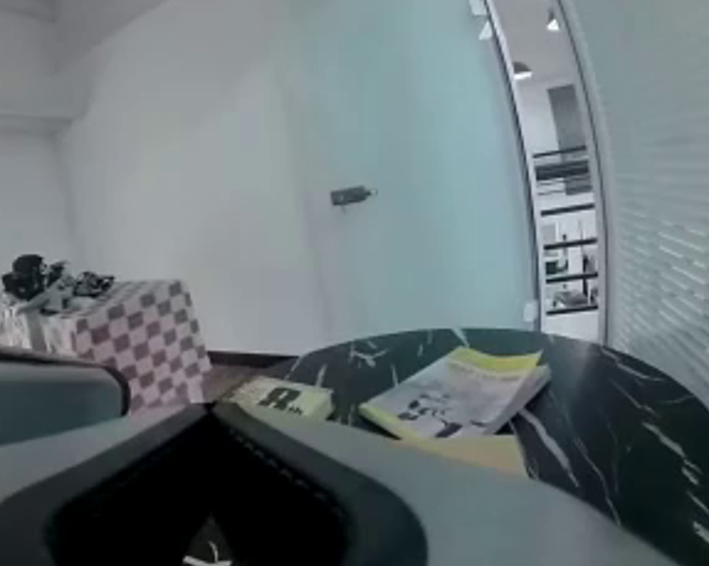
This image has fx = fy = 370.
1. farther from camera: the surface at <312, 381> than the yellow book seen at <470, 396>?
yep
2. Tell me if the surface at <11, 292> is farther away than the surface at <159, 43>.
nope
3. camera to the surface at <62, 114> distance pls
Tell me briefly.
Maybe 204 cm.
4. Compute the depth of the surface at <238, 77> in camera coordinates. Answer in a sentence.
I'd estimate 180 cm.
5. how far away is the surface at <428, 218> from the camera in this shot
Tell me briefly.
Around 181 cm.
6. How far is the surface at <448, 171> from where the picture was taken? Answer in a sentence.
It's roughly 174 cm from the lens.
